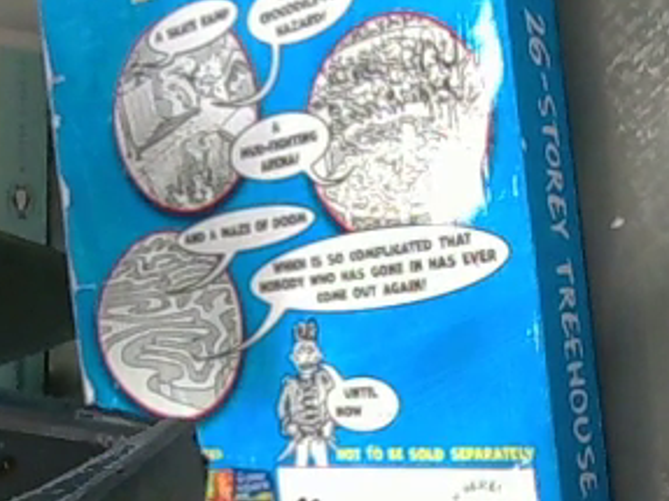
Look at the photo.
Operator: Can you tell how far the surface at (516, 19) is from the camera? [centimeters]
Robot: The range from the camera to the surface at (516, 19) is 17.1 cm.
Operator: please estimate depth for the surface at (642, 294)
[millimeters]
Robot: The surface at (642, 294) has a depth from the camera of 174 mm.
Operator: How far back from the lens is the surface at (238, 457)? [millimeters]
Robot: From the lens, the surface at (238, 457) is about 219 mm away.
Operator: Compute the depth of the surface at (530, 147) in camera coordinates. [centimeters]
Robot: From where the picture was taken, the surface at (530, 147) is about 17.0 cm away.
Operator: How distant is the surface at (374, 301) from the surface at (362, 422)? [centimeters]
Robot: As the crow flies, the surface at (362, 422) to the surface at (374, 301) is 2.6 cm.
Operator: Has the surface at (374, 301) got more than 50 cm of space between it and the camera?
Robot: no
